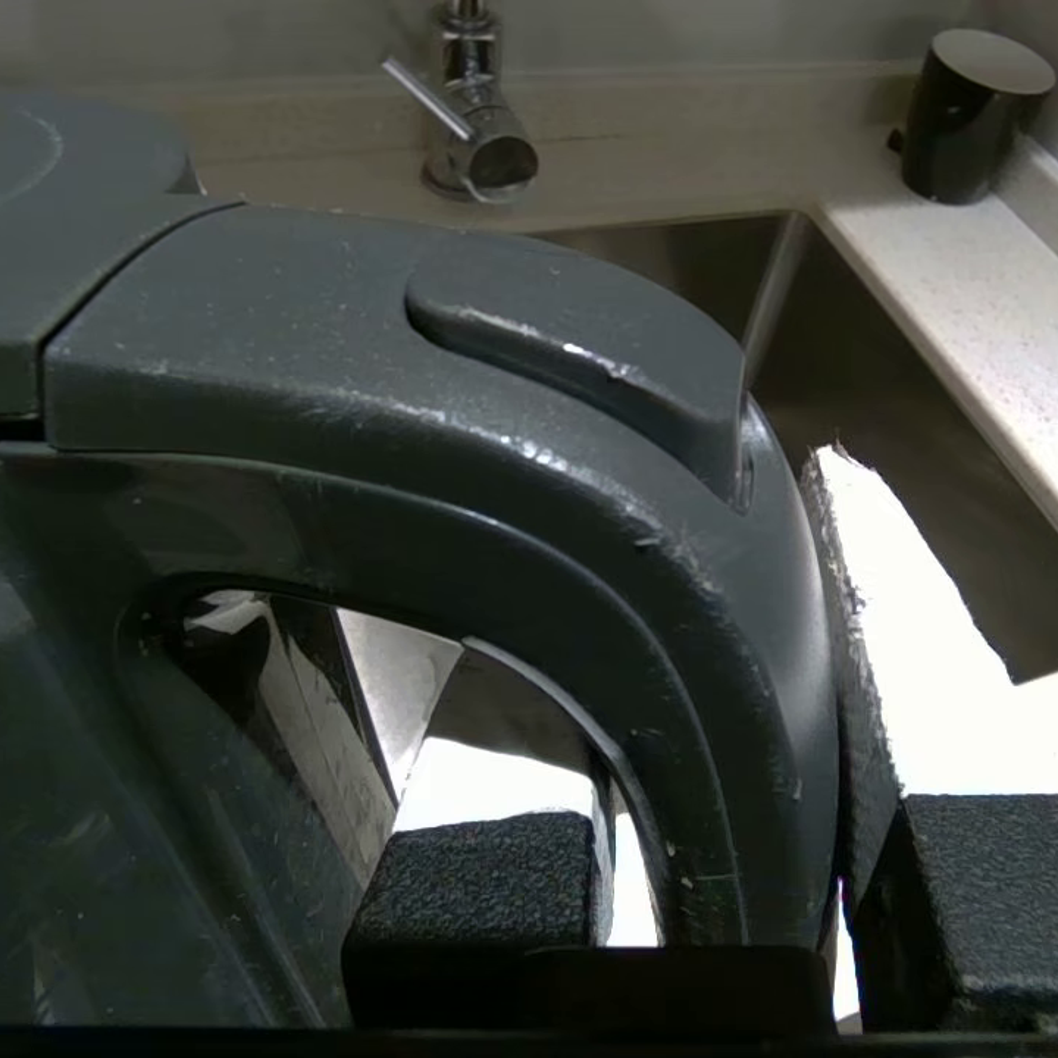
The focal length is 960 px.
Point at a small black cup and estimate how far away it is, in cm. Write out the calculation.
Position in the image: (988, 78)
Opposite edges: (916, 85), (1011, 144)
Apparent size = √((1011 - 916)² + (144 - 85)²) = 112 px
Physical size ≈ 8.1 cm
Depth = focal length · physical size / apparent size = 960 · 8.1 / 112 = 69.4 cm
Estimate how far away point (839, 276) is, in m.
0.683
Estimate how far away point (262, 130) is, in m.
0.610
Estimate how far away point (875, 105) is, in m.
0.773
